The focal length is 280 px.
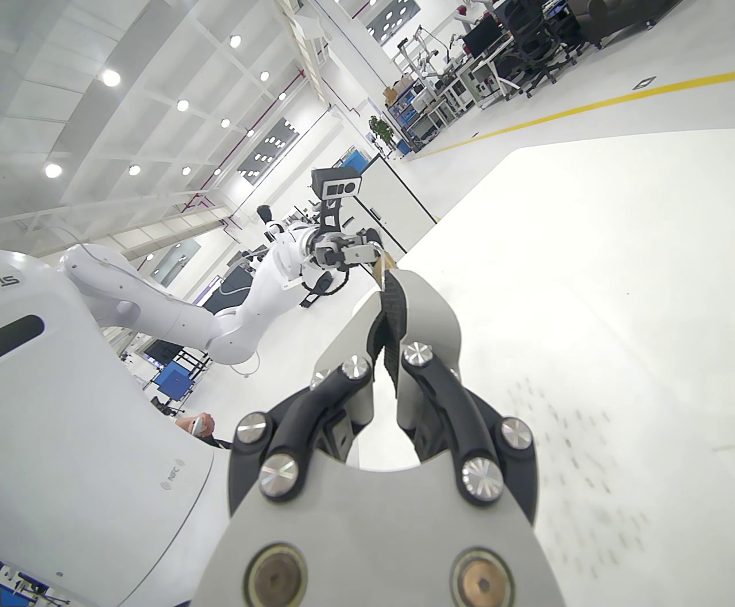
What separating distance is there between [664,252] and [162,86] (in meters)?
5.087

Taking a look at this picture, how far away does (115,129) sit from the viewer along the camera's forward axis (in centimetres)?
323.6

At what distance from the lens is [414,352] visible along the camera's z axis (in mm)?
89

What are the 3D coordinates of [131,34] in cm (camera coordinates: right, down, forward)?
(-244.6, -265.6, 248.1)

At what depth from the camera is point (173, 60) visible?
10.432 ft

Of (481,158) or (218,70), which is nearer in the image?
(481,158)

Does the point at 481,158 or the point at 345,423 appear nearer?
the point at 345,423

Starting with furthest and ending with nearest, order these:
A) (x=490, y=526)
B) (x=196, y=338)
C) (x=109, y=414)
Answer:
(x=196, y=338)
(x=109, y=414)
(x=490, y=526)

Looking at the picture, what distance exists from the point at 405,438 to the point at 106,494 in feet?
1.077

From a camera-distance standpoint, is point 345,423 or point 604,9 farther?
point 604,9

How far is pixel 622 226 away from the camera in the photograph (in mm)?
292

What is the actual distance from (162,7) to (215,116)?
7.839ft

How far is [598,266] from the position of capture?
284 millimetres

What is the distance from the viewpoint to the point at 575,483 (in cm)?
17.9

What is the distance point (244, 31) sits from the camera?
378.3 cm

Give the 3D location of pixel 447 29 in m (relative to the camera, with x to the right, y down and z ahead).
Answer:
(1.537, -5.108, 5.053)

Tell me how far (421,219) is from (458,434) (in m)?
2.630

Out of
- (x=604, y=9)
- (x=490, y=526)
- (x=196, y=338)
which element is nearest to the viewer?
(x=490, y=526)

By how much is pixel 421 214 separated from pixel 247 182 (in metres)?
4.665

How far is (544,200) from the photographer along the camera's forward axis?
0.440 metres

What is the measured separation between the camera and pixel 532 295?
326 millimetres

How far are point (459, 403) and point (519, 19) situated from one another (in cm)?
477.3

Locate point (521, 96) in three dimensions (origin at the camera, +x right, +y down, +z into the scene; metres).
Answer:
(2.172, -2.757, 3.729)
